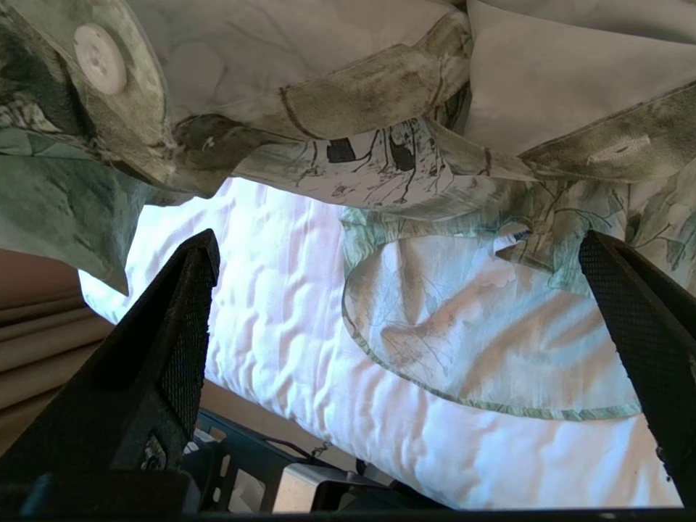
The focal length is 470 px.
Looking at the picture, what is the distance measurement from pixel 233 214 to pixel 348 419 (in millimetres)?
276

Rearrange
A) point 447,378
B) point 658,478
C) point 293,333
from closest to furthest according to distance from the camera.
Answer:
1. point 658,478
2. point 447,378
3. point 293,333

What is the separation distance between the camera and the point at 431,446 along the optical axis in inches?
18.46

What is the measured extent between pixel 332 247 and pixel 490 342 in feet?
0.632

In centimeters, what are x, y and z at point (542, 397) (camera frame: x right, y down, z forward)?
(16.8, 11.8, 39.5)

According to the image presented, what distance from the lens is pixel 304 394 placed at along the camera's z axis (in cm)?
55.2

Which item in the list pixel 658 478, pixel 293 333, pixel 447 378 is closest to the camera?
pixel 658 478

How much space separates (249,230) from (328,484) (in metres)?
0.301

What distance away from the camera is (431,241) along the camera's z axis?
0.434 meters

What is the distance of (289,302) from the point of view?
54.7 cm

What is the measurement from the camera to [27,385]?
1131 mm

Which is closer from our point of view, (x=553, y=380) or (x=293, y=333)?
(x=553, y=380)

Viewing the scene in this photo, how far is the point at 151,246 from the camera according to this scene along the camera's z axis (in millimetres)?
655

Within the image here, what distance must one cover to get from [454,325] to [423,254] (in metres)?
0.072

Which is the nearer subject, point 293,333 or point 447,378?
point 447,378

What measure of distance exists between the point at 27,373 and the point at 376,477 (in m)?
1.008

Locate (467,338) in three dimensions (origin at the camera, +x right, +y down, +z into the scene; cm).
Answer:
(11.1, 7.1, 42.7)

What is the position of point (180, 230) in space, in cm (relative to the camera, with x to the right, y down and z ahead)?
(-21.8, -3.9, 62.1)

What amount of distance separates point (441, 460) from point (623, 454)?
168mm

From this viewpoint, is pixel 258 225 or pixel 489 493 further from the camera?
pixel 258 225

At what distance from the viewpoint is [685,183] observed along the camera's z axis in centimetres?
29.8

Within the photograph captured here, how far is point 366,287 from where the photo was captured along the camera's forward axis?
489 mm

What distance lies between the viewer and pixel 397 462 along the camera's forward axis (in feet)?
1.608
